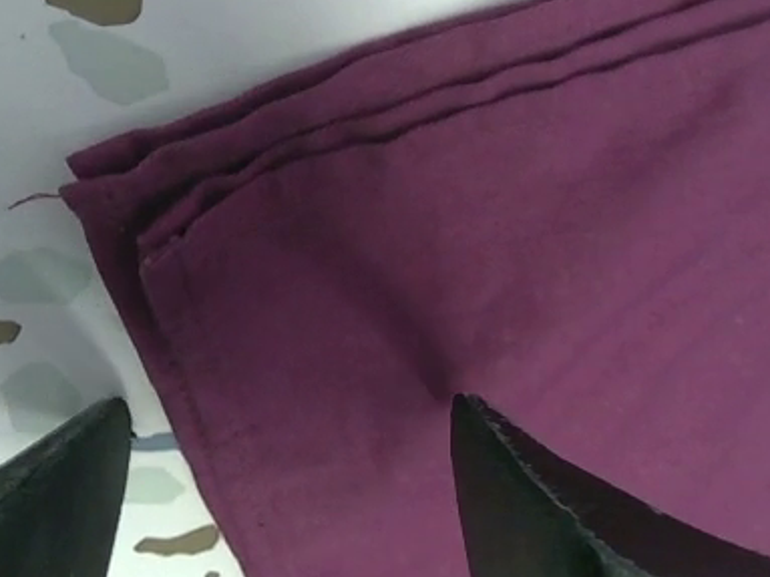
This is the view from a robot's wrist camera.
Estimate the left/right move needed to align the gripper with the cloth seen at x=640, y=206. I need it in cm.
right: 6.6 cm
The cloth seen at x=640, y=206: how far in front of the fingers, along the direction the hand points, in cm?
roughly 2.7 cm
